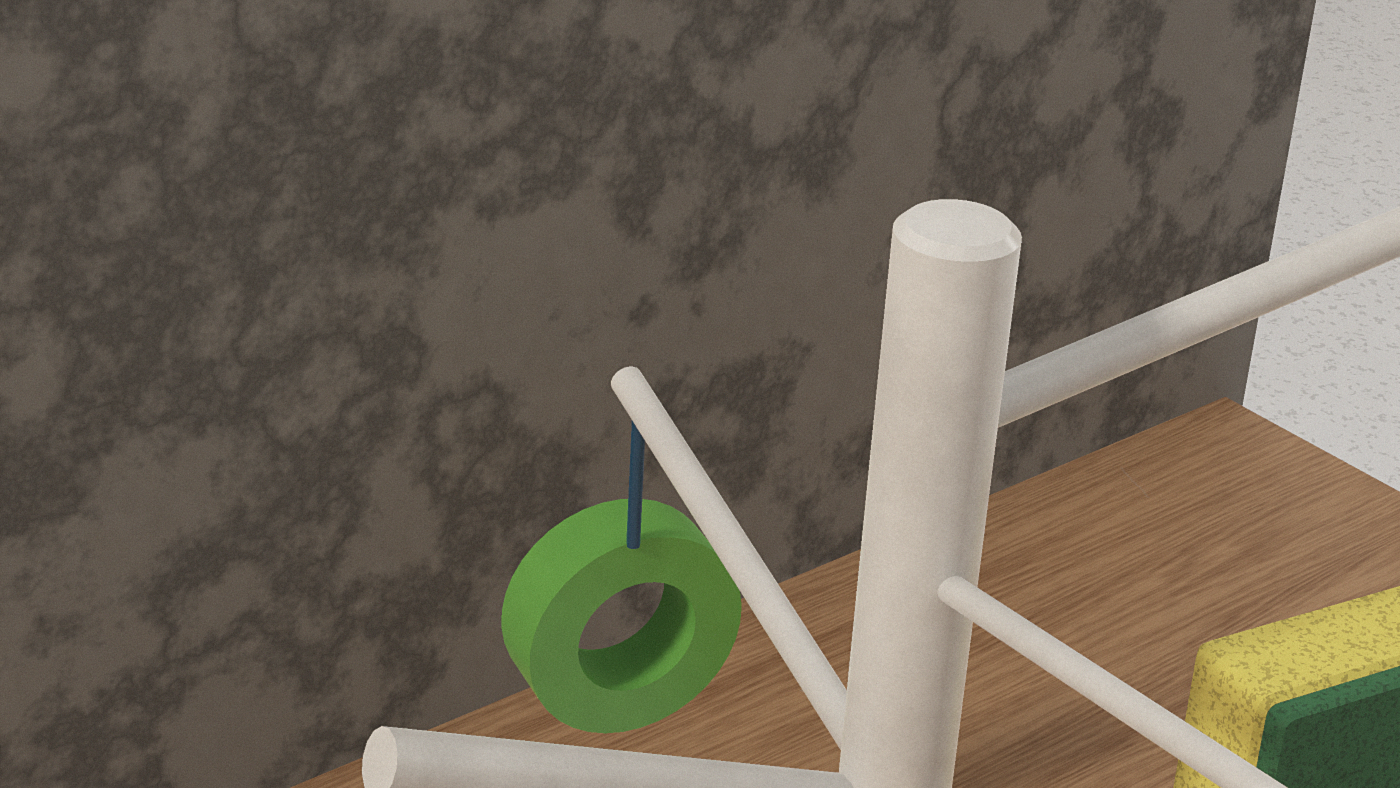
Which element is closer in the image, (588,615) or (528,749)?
(528,749)

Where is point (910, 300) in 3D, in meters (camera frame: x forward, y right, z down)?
(0.453, 0.037, -0.017)

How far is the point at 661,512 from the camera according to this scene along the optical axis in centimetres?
63.6

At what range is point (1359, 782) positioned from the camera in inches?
21.21

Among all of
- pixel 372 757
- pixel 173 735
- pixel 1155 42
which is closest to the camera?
pixel 372 757

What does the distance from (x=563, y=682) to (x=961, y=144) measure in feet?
0.88

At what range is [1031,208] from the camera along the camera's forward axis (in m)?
0.86

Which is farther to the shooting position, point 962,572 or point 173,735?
point 173,735

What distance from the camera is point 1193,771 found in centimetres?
54.9

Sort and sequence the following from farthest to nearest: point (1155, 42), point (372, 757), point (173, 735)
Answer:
point (1155, 42) → point (173, 735) → point (372, 757)

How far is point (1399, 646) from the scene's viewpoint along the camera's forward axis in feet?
1.77

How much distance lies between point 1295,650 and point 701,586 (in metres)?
0.16

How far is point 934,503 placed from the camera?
47.0 centimetres

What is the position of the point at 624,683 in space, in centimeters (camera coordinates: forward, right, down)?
(64.5, -1.9, 7.3)

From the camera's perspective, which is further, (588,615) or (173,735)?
(173,735)

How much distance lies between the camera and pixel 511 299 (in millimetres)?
723

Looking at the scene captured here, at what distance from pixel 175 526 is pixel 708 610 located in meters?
0.15

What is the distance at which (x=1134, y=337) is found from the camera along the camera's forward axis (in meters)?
0.48

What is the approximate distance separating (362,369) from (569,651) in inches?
4.59

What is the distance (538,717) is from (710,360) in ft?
0.40

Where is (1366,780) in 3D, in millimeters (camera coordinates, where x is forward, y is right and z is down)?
(540, 141, 82)

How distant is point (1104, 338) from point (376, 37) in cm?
24.7

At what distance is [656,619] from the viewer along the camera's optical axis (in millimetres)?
658
